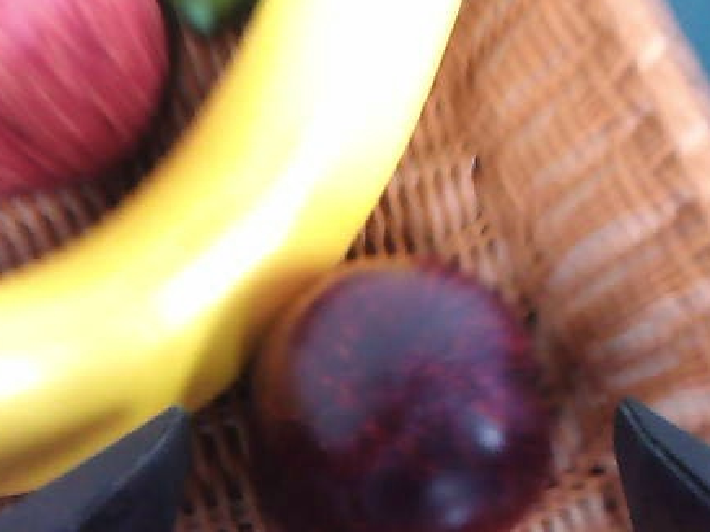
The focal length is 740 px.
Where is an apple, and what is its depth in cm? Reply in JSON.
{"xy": [21, 46], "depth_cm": 13.4}
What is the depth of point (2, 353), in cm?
12.2
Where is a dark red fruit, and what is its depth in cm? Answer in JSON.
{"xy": [398, 417], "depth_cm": 12.0}
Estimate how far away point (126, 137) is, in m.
0.162
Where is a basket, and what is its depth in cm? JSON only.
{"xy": [575, 168], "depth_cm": 17.3}
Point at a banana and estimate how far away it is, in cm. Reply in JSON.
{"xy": [10, 376], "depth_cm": 12.3}
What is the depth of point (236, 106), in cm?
15.3
